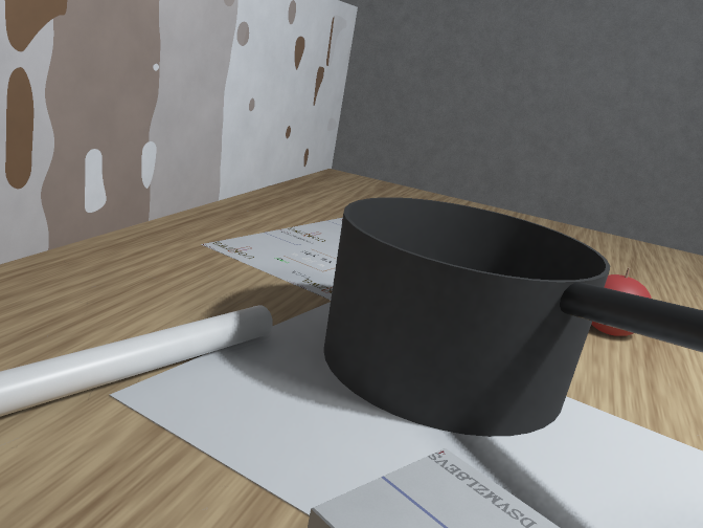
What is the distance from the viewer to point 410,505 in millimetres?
303

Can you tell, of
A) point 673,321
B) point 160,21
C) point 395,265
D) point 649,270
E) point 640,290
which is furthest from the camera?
point 649,270

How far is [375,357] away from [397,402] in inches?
1.33

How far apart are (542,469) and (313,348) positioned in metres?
0.196

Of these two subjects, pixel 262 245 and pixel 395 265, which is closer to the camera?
pixel 395 265

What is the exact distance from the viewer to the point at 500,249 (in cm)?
58.7

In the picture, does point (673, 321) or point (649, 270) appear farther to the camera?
point (649, 270)

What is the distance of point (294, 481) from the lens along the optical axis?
36.1cm

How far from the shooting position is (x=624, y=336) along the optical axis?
2.221ft

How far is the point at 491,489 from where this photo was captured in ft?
1.067

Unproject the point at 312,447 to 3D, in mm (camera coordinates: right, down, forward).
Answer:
(-24, 112, 394)

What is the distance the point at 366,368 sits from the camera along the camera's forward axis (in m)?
0.454

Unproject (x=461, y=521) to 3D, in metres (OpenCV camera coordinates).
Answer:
(0.050, 0.118, 0.299)

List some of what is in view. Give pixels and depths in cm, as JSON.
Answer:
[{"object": "pot", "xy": [494, 325], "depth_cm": 41.2}]

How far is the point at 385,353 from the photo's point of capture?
0.441 metres

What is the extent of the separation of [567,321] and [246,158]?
2.113 feet

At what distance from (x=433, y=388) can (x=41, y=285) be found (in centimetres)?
34.6

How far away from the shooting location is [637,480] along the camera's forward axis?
0.424 m
